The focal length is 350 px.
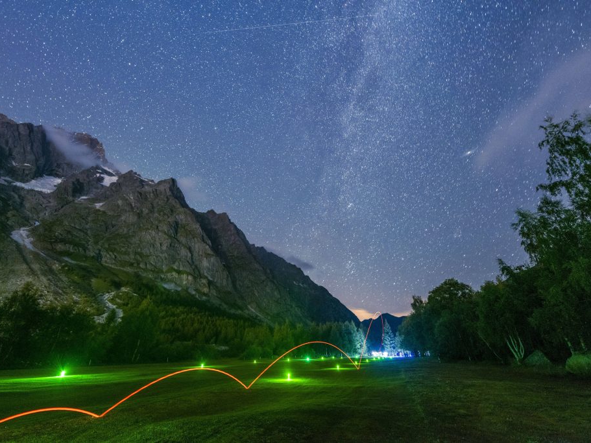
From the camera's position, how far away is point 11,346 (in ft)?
219

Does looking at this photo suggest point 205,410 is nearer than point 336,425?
No

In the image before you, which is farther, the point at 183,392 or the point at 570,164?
the point at 570,164

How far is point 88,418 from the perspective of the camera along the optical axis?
15346 mm

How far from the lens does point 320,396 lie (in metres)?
22.2

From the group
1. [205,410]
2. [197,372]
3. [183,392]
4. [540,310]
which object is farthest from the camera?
[197,372]

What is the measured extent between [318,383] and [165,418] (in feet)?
65.7

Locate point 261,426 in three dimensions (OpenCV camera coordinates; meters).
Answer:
(-1.29, 7.73, 13.21)

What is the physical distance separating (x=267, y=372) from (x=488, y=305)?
38.3 meters

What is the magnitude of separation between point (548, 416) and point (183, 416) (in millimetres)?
15866

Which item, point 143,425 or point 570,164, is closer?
point 143,425

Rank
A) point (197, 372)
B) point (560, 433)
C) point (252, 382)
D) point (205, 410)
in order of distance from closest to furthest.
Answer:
1. point (560, 433)
2. point (205, 410)
3. point (252, 382)
4. point (197, 372)

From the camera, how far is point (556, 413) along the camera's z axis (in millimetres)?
16251

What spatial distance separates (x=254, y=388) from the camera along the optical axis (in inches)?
1084

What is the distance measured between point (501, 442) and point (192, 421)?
11078mm

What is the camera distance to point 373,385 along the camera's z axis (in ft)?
98.3

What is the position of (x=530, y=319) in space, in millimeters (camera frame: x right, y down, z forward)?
(29522, 12345, 45307)

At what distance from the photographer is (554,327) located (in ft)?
149

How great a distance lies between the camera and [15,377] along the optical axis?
44.3 metres

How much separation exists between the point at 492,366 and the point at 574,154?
45986mm

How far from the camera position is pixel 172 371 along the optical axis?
57.9m

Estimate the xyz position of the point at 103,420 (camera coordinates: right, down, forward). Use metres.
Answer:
(-8.21, 8.49, 14.72)

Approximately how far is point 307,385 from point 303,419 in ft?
53.3
